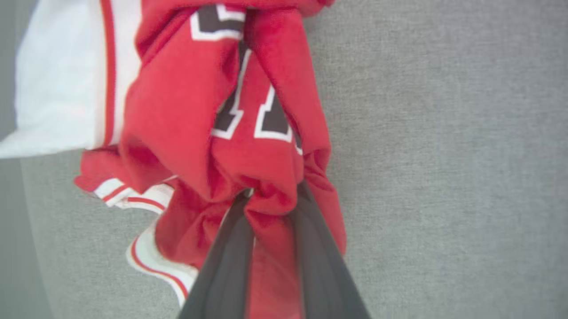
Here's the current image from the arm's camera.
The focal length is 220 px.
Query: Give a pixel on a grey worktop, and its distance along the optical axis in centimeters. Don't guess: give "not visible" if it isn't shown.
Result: x=444, y=177, 14 cm
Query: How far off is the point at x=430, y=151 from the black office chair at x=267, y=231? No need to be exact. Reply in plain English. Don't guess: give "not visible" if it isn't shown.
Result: not visible
